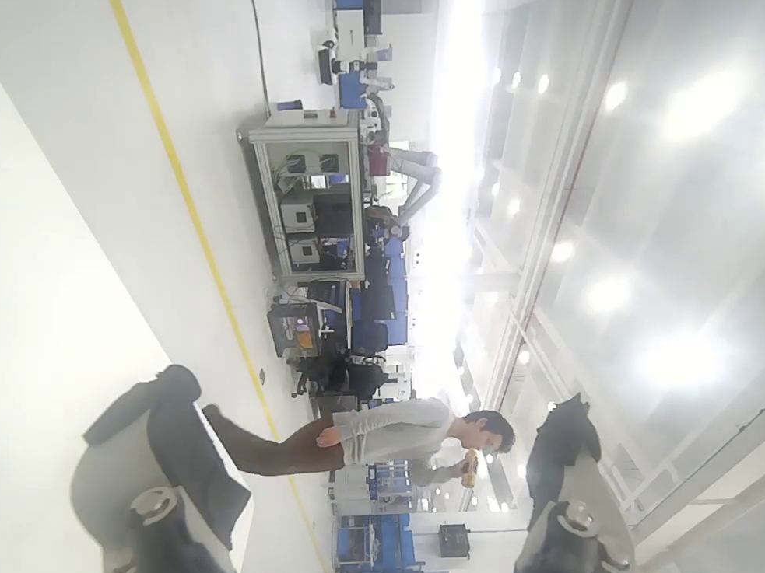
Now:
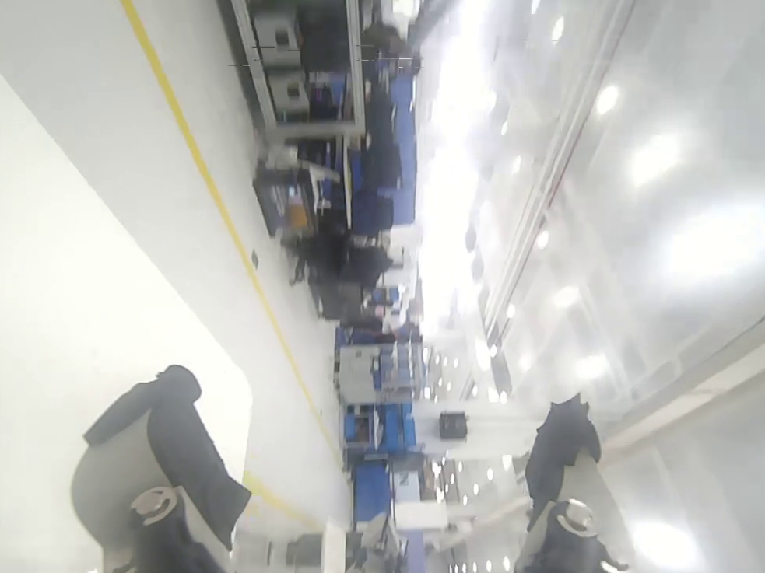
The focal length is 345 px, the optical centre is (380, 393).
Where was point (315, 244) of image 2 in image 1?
[317, 362]
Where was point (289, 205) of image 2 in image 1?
[297, 331]
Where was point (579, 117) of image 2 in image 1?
[541, 263]
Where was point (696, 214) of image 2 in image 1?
[655, 337]
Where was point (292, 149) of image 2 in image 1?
[303, 289]
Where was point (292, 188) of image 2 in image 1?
[300, 319]
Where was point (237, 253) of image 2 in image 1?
[247, 371]
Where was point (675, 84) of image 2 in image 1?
[613, 242]
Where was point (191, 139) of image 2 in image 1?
[220, 284]
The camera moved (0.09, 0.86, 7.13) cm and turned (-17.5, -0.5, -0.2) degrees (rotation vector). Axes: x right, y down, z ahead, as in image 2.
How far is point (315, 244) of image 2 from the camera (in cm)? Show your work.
Same point in image 1: (317, 362)
Lens distortion: small
Corrected for the turn = (317, 362) rotated by (17.5, 0.5, 0.2) degrees = (316, 249)
Parallax in y = 249 - 244 = 5 px, too small to triangulate
Estimated depth ≈ 350.5 cm
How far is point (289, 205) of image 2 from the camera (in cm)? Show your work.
Same point in image 1: (297, 331)
Lens distortion: small
Corrected for the turn = (297, 331) rotated by (17.5, 0.5, 0.2) degrees = (292, 212)
Parallax in y = 212 - 205 = 7 px, too small to triangulate
Estimated depth ≈ 279.4 cm
